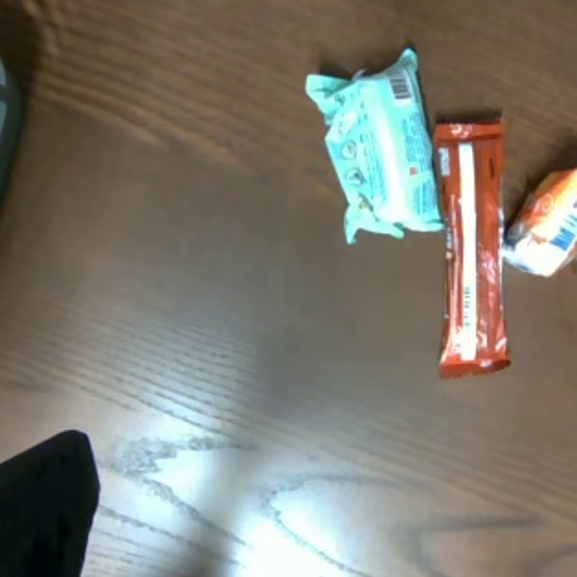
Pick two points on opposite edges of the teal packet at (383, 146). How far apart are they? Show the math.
Physical span ≈ 6.8 cm
Edge pixels: (329, 155), (429, 139)
Apparent span = √((429 − 329)² + (155 − 139)²) = 101 px
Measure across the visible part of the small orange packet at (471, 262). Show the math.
Physical span ≈ 17.7 cm
Edge pixels: (468, 124), (474, 374)
Apparent span = √((474 − 468)² + (374 − 124)²) = 250 px
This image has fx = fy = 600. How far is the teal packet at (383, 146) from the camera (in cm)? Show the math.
Distance from the camera = focal length × physical span / apparent span = 600 × 6.8 / 101 = 40.4 cm
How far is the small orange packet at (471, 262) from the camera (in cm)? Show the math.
Distance from the camera = focal length × physical span / apparent span = 600 × 17.7 / 250 = 42.5 cm
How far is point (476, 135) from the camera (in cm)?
41.4
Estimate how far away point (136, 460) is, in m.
0.419
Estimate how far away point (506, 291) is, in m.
0.442
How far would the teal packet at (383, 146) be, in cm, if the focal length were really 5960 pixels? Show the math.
Distance from the camera = focal length × physical span / apparent span = 5960 × 6.8 / 101 = 401.3 cm
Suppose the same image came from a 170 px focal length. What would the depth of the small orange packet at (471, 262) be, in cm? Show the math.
Distance from the camera = focal length × physical span / apparent span = 170 × 17.7 / 250 = 12.0 cm
